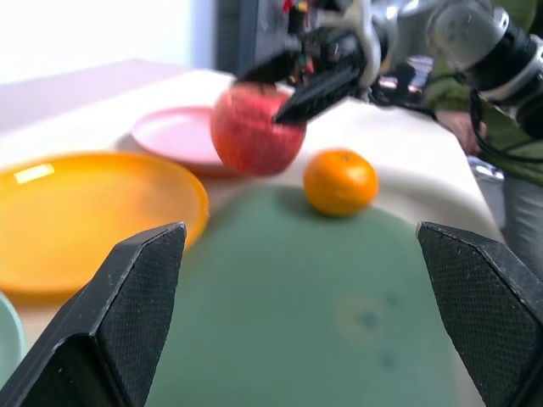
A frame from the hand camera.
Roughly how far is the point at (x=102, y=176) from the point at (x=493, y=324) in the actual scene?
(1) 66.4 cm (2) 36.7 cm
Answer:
2
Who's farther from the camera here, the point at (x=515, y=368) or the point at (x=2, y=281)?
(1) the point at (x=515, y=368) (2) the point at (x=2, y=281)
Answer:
2
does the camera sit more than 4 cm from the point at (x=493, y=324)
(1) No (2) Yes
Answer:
2
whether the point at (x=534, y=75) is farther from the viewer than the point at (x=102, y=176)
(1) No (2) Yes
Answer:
1
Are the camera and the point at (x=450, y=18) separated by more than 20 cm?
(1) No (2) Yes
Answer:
2
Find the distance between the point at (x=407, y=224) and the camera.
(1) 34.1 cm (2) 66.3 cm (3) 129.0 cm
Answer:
1
